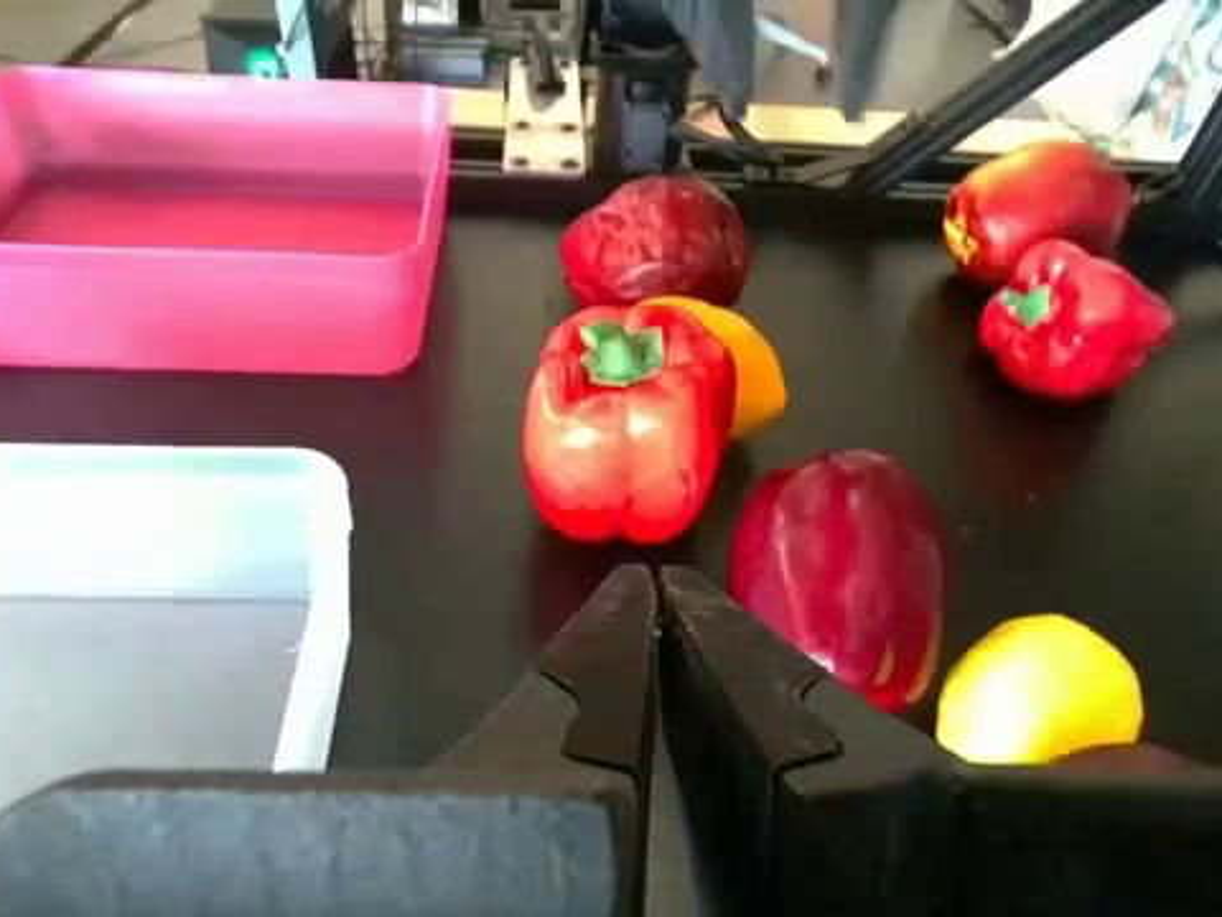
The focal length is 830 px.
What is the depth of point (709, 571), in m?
0.311
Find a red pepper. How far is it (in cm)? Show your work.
Location: (627, 408)
Edges: (612, 536), (642, 307)
Apparent size = sqrt((642 - 612)^2 + (536 - 307)^2) = 231 px
Physical size: about 8.2 cm
Depth = focal length * physical size / apparent size = 830 * 8.2 / 231 = 29.5 cm
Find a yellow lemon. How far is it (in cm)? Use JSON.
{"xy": [1042, 701], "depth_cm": 22.8}
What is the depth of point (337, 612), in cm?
24.0
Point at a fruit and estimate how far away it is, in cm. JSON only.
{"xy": [759, 393], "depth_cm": 32.9}
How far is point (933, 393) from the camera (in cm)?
39.3
